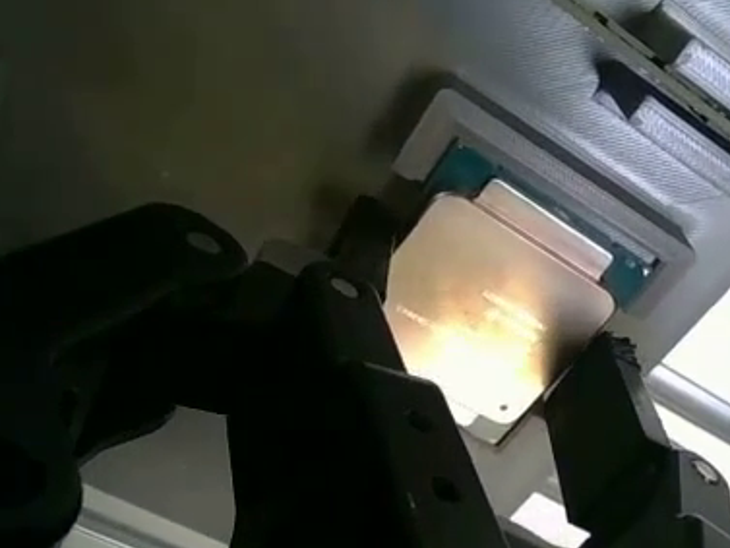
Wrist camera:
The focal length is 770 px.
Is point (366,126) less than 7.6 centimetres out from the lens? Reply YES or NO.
NO

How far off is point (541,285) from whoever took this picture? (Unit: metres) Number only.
0.142

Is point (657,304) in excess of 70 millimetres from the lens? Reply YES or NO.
YES

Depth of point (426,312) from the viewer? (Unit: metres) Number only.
0.147

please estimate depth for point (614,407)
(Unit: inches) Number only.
5.2

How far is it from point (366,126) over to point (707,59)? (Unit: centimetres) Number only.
6.1

